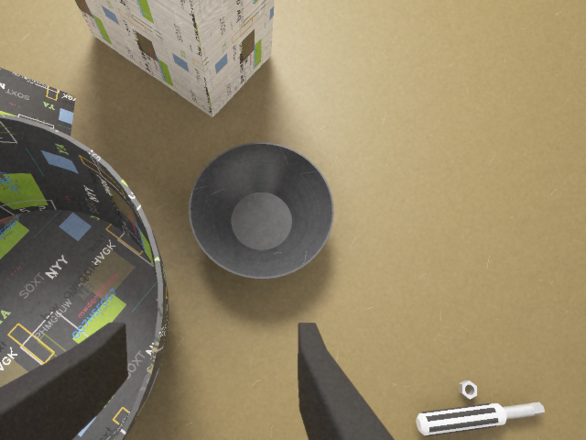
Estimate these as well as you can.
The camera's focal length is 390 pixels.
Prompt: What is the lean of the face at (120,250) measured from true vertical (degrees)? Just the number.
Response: 90

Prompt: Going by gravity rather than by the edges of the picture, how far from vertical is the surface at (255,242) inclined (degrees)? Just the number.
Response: 90

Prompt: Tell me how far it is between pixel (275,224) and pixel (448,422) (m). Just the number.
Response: 0.220

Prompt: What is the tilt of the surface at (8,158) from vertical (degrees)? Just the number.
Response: 10

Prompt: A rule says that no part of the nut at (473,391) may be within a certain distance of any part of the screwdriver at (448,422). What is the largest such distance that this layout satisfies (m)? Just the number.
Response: 0.005

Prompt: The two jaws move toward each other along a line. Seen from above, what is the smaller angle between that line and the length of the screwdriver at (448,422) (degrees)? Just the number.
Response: 6

